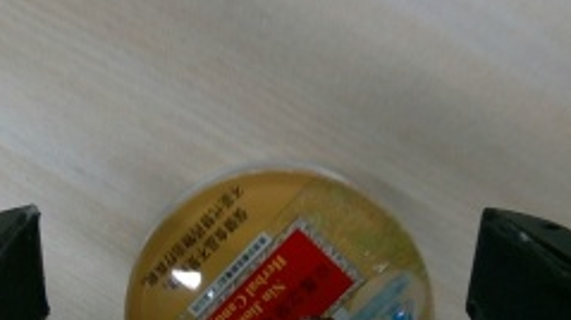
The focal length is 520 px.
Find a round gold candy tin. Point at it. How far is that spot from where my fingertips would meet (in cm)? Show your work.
Where the fingertips would meet: pixel (250, 230), depth ≈ 11.2 cm
Round gold candy tin: pixel (278, 299), depth ≈ 11.7 cm
Ahead = object depth − fingertip depth = 11.7 − 11.2 = 0.5 cm
Right of the fingertips ≈ 0.7 cm
Down from the fingertips ≈ 1.6 cm
Total distance = √(ahead² + right² + down²) = √(0.5² + 0.7² + 1.6²) = 1.8 cm
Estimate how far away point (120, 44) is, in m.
0.135
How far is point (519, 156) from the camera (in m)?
0.134
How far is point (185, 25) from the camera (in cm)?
13.4
